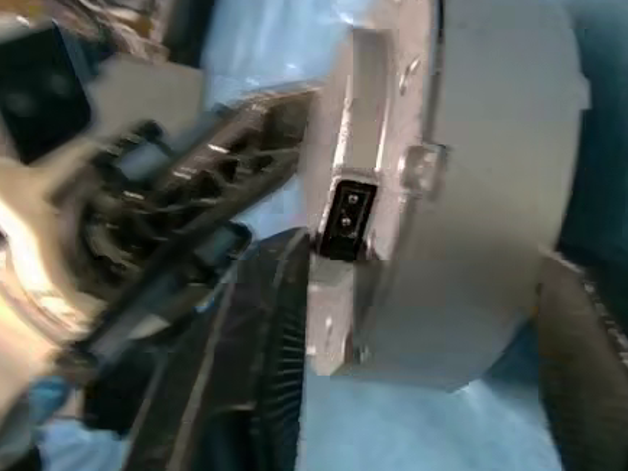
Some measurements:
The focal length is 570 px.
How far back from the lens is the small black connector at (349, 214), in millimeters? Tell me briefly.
Measured from the camera, the small black connector at (349, 214) is 101 millimeters away.
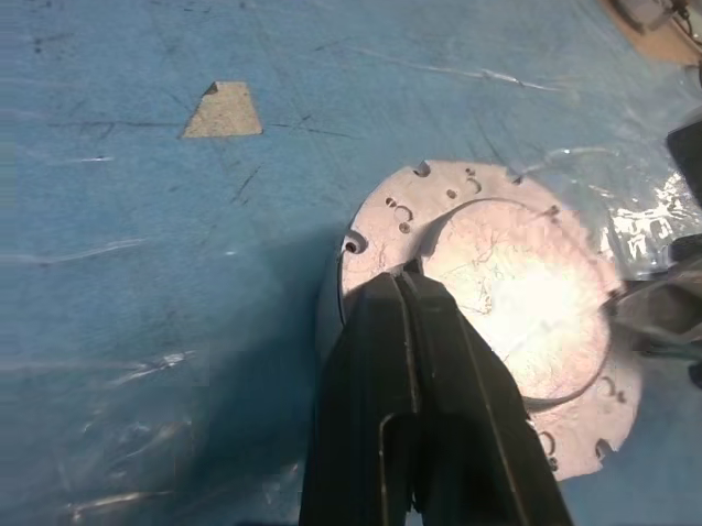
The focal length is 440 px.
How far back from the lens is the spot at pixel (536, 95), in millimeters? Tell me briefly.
Measured from the camera, the spot at pixel (536, 95) is 300 millimeters away.
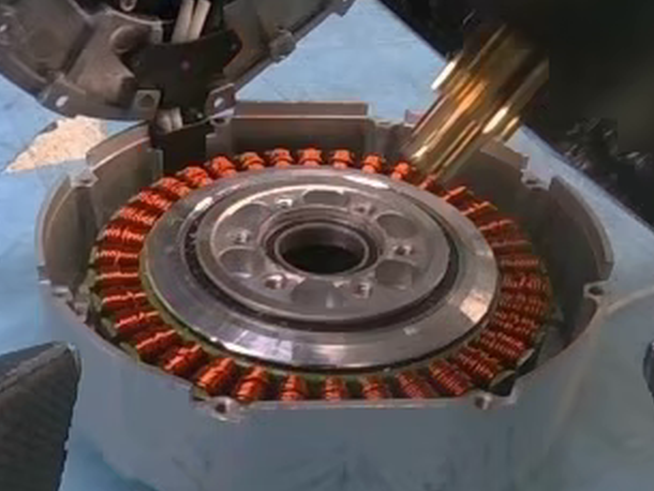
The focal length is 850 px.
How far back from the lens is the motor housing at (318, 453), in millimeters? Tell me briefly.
Measured from the camera, the motor housing at (318, 453) is 107 millimeters away.
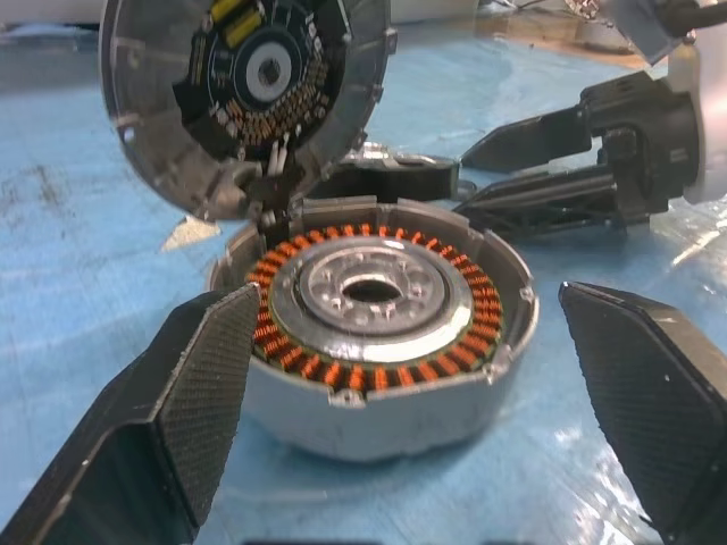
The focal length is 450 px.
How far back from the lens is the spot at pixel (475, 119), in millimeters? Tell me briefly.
Measured from the camera, the spot at pixel (475, 119) is 359 millimeters away.
